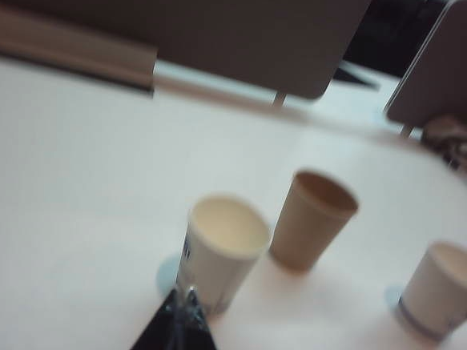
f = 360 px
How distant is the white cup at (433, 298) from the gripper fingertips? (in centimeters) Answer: 36
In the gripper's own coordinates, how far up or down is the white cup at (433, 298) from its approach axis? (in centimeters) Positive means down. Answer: 22
